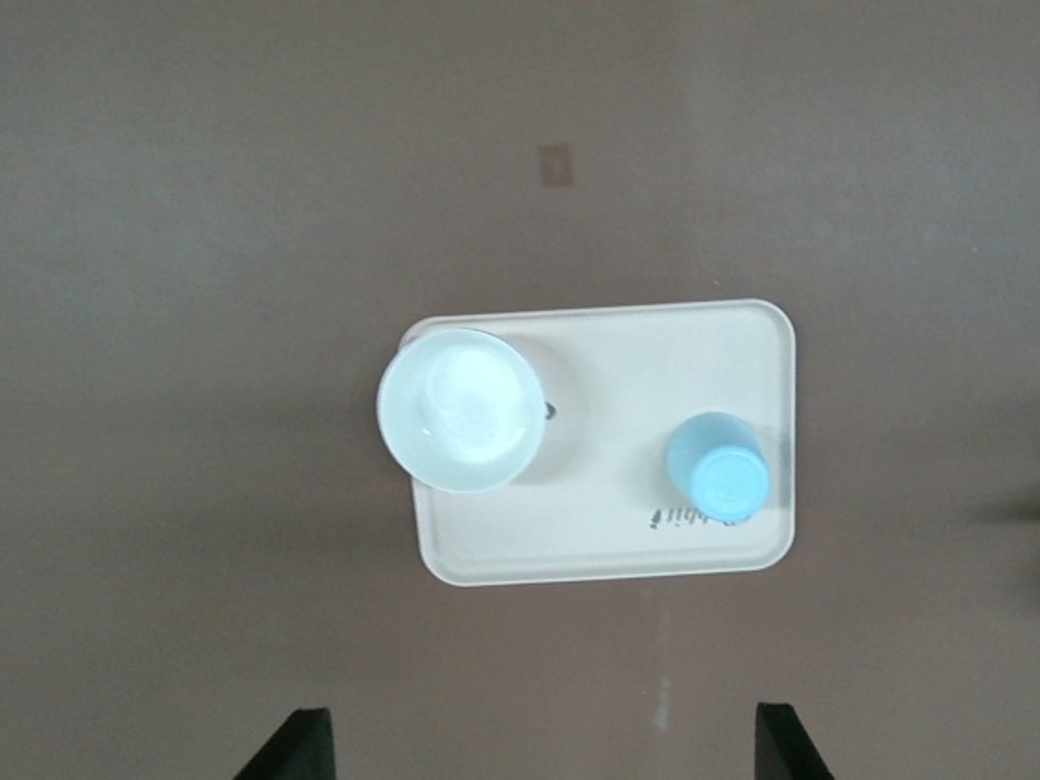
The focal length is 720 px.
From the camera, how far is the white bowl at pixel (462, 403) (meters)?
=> 0.546 m
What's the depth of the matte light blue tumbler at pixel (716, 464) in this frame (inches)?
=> 19.2 in
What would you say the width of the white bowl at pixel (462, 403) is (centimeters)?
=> 12.0 cm
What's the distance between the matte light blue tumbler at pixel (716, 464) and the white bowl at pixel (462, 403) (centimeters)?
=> 19.8 cm
